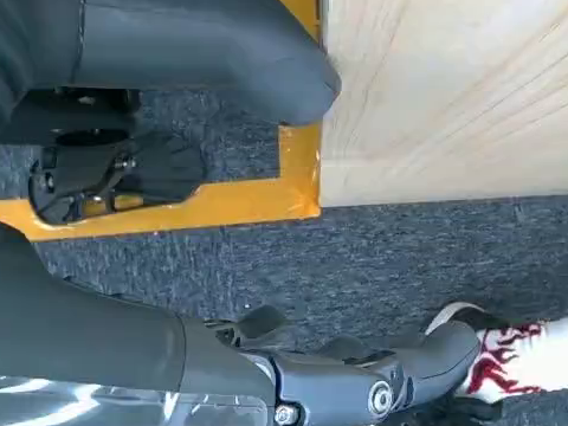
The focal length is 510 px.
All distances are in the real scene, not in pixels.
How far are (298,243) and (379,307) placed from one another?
136 millimetres

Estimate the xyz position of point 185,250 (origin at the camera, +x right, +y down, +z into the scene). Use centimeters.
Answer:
(-12.7, 4.9, 69.5)

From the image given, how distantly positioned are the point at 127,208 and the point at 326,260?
10.64 inches

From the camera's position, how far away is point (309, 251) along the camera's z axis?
680mm

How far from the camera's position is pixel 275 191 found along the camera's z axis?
2.241 feet

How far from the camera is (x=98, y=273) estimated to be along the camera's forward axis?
0.704 m

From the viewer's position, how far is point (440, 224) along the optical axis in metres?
0.663

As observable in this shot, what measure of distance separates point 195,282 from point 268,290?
95mm

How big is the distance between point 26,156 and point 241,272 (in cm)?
32.4

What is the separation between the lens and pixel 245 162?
688mm

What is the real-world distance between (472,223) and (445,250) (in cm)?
5.1

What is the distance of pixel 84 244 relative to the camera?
2.317 ft

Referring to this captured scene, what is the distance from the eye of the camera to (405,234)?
66.7 cm

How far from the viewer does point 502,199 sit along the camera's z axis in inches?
25.62

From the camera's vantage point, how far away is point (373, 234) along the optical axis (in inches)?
26.45

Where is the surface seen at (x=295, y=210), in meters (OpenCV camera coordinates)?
(0.017, -0.004, 0.680)

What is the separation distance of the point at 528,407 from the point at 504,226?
0.243 m

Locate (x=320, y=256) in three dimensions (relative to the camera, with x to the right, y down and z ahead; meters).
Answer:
(0.050, 0.057, 0.678)
